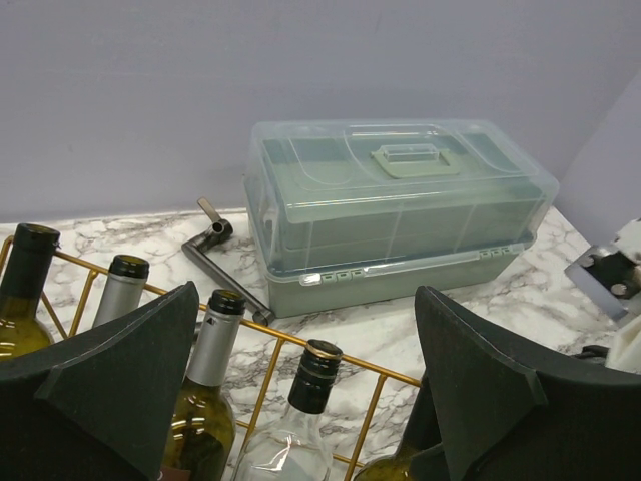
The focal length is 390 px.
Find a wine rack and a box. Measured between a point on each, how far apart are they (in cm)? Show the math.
Wine rack: pixel (94, 271), depth ≈ 32.7 cm
Box: pixel (368, 210), depth ≈ 45.4 cm
Offset in the image plane ≈ 25.1 cm
Depth offset = 45.4 − 32.7 = 12.7 cm
Distance = √(offset in the image plane² + depth offset²) = √(25.1² + 12.7²) = 28.1 cm
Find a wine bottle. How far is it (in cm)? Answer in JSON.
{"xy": [287, 450], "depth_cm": 27.7}
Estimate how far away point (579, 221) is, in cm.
86.8
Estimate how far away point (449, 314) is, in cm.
11.2
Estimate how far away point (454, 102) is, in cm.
68.4
